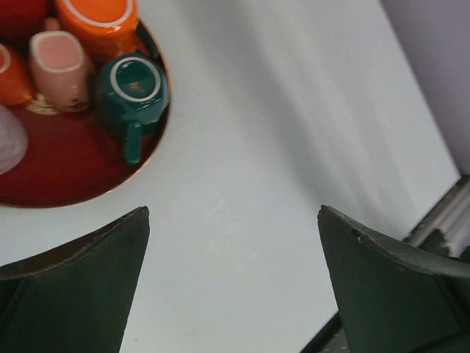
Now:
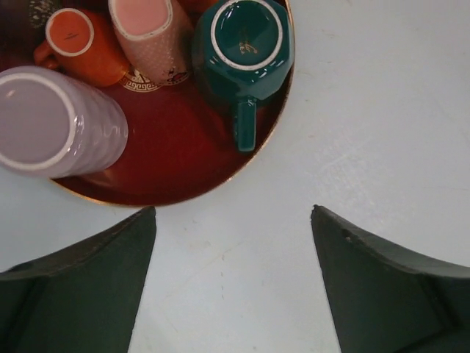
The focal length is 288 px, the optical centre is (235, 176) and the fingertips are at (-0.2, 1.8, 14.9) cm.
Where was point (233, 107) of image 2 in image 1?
[123, 128]
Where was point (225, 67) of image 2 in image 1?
[120, 97]
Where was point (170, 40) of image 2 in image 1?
[78, 77]
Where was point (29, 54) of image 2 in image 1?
out of view
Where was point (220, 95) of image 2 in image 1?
[115, 118]
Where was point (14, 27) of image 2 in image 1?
out of view
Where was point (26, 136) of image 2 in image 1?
out of view
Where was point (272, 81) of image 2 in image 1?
[153, 112]
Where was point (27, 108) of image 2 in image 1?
out of view
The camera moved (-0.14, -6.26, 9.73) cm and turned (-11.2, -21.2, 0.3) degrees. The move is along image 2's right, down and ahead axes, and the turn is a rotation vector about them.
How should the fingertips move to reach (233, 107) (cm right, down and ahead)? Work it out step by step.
Match in image 1: (123, 128)
Lens distortion: small
With the camera's turn undone = (123, 128) rotated by (11.2, 21.2, -0.3) degrees = (232, 73)
Parallax in y = 73 - 107 = -34 px
Pixels from centre = 73 - 176 = -103 px
Depth = (focal length * move down - pixels from centre * move ahead) / parallax = (288 * (-6.26) - (-103) * 9.73) / (-34) = (-1802.88 - (-1002.19)) / (-34) = -800.69 / (-34) = 23.5 cm
Right of the camera = (x - centre x) * depth / focal length = (233 - 235) * 23.5 / 288 = -0.2 cm
Down from the camera = (y - centre y) * depth / focal length = (107 - 176) * 23.5 / 288 = -5.6 cm
From the fingertips = (right, down, depth) - fingertips = (-0.2, -5.6, 23.5) - (-0.2, 1.8, 14.9) = (0.0, -7.4, 8.6) cm
Is that point where the fingertips would close? no
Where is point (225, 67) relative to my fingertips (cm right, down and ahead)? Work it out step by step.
Match in image 1: (120, 97)
Lens distortion: small
With the camera's turn undone = (120, 97) rotated by (11.2, 21.2, -0.3) degrees = (228, 41)
Parallax in y = 41 - 67 = -26 px
Pixels from centre = 41 - 176 = -135 px
Depth = (focal length * move down - pixels from centre * move ahead) / parallax = (288 * (-6.26) - (-135) * 9.73) / (-26) = (-1802.88 - (-1313.55)) / (-26) = -489.33 / (-26) = 18.8 cm
Right of the camera = (x - centre x) * depth / focal length = (225 - 235) * 18.8 / 288 = -0.7 cm
Down from the camera = (y - centre y) * depth / focal length = (67 - 176) * 18.8 / 288 = -7.1 cm
From the fingertips = (right, down, depth) - fingertips = (-0.7, -7.1, 18.8) - (-0.2, 1.8, 14.9) = (-0.5, -8.9, 3.9) cm
Is that point where the fingertips would close? no
